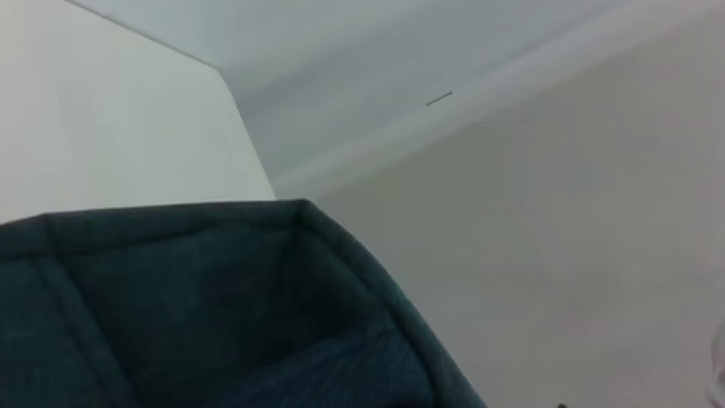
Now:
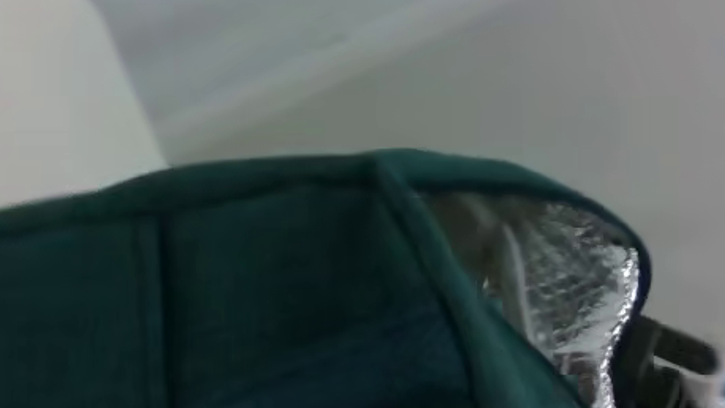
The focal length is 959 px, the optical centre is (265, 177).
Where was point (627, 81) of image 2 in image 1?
out of view
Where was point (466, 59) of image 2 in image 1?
[576, 106]
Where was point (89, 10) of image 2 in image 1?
[213, 78]
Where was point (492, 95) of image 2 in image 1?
[603, 141]
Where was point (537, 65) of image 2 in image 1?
[650, 110]
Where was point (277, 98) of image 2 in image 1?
[388, 150]
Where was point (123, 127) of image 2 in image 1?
[246, 183]
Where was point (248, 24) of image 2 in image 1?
[359, 83]
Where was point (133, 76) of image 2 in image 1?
[252, 134]
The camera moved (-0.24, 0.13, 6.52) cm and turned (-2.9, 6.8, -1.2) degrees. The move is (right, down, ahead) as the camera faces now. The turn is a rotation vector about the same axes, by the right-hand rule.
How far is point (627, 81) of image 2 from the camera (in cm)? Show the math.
Same point in image 1: out of view, so can't triangulate
Depth by eye ≈ 144.9 cm
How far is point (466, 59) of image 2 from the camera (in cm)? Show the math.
Same point in image 1: (576, 106)
Lens distortion: small
Without the rotation = (576, 106) rotated by (2.9, -6.8, 1.2) degrees = (457, 65)
Disparity in x = 457 - 466 = -9 px, too small to triangulate
Depth by eye ≈ 147.0 cm
